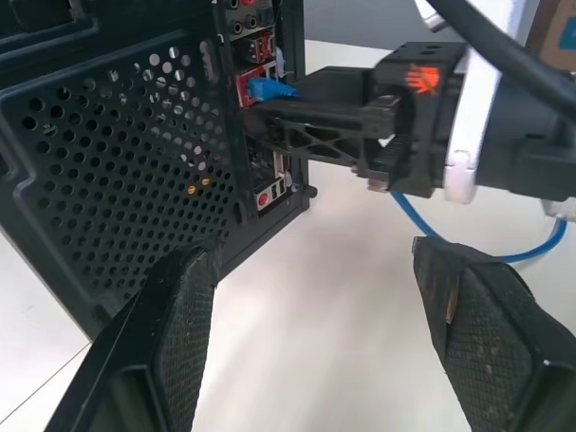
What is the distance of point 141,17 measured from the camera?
151 mm

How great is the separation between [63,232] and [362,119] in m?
0.13

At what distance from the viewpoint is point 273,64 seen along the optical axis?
221 millimetres

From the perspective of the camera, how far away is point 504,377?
63 millimetres

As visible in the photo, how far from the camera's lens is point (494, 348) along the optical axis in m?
0.07

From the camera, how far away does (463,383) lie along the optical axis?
0.07 meters

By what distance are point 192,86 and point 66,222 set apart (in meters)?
0.09

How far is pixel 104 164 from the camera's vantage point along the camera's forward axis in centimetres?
16.3

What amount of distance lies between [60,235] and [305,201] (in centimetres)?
18.2

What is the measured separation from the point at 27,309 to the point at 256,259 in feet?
0.51

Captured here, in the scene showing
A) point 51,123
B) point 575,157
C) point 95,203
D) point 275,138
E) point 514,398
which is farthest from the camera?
point 275,138

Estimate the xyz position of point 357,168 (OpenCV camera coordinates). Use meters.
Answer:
(0.030, -0.021, 0.163)

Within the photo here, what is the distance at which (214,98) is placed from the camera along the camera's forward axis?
195 millimetres

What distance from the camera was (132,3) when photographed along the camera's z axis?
146 mm

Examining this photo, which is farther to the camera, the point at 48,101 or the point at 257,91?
the point at 257,91

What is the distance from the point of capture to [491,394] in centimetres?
6.6

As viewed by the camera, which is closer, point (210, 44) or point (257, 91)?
point (210, 44)

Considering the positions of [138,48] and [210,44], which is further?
[210,44]

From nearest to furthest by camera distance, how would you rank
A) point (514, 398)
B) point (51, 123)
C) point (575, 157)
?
point (514, 398) < point (575, 157) < point (51, 123)

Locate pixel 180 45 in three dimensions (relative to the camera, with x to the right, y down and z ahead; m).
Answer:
(-0.049, -0.078, 0.169)

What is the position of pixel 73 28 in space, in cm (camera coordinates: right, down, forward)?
(-7.8, -6.8, 13.4)

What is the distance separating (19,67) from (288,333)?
184mm

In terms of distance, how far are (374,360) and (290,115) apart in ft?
0.47
